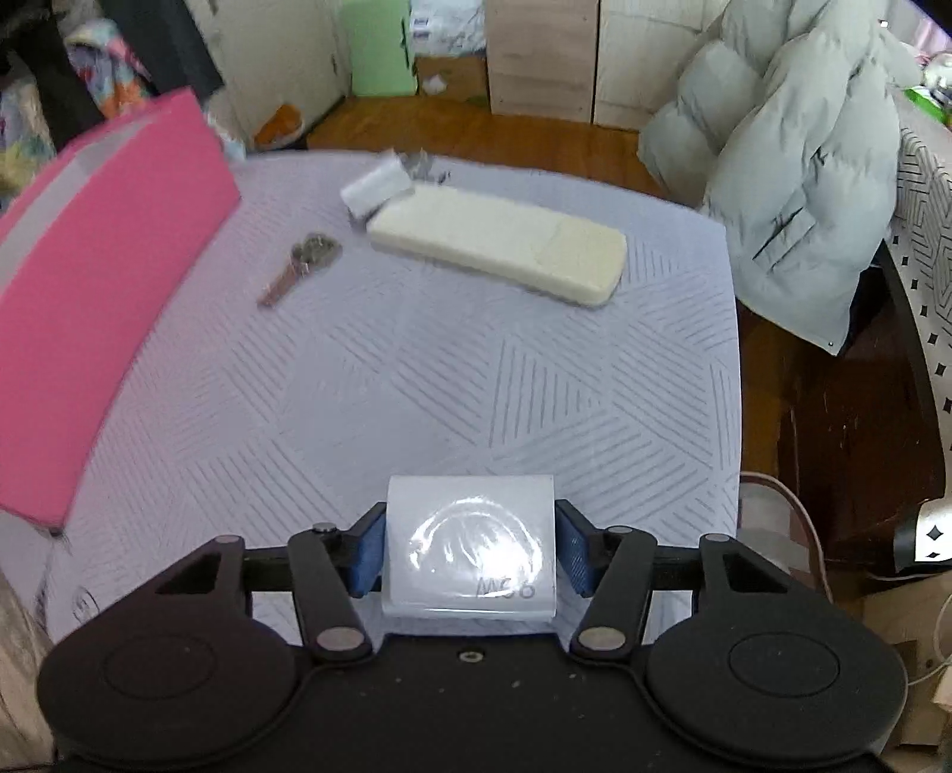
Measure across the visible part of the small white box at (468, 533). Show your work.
Actual span: about 4.2 cm
Edges: (468, 475), (469, 619)
Span in the image = sqrt((469 - 468)^2 + (619 - 475)^2) = 144 px
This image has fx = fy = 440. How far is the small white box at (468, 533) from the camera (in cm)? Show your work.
Distance = focal length * actual span / span in the image = 440 * 4.2 / 144 = 12.8 cm
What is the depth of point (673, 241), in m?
0.23
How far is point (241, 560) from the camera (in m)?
0.08
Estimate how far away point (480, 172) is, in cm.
26.9
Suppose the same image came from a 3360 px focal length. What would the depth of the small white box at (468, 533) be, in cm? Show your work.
Distance = focal length * actual span / span in the image = 3360 * 4.2 / 144 = 98.0 cm
